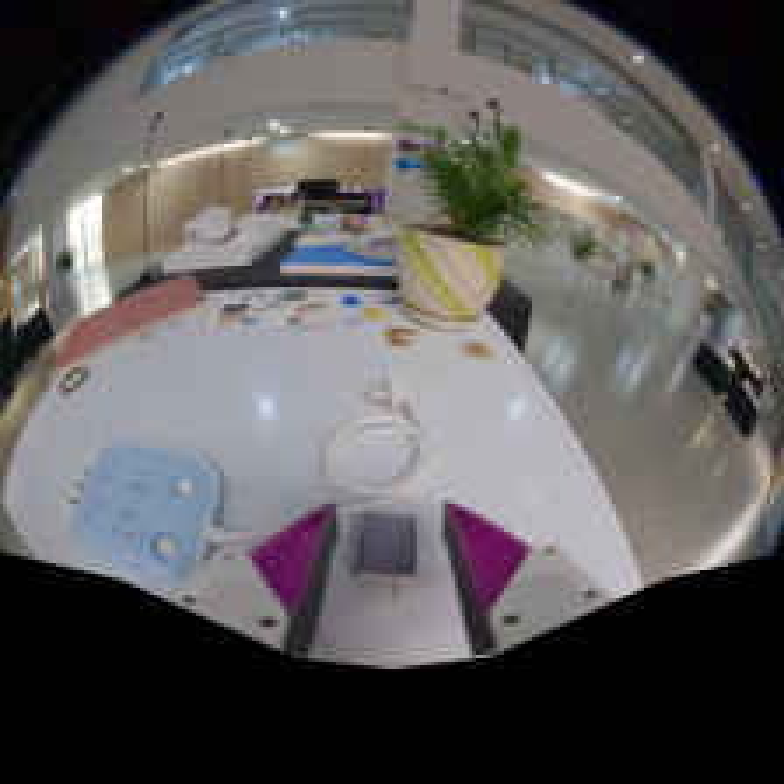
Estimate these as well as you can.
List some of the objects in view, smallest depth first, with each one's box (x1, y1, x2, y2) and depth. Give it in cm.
- gray power adapter: [357, 514, 416, 598]; 18.8 cm
- potted green plant: [399, 102, 546, 329]; 38.1 cm
- round wooden coaster: [462, 340, 494, 360]; 44.4 cm
- sticker sheet: [196, 290, 336, 329]; 47.5 cm
- blue book: [280, 245, 396, 276]; 74.5 cm
- potted green plant: [567, 228, 602, 287]; 363.2 cm

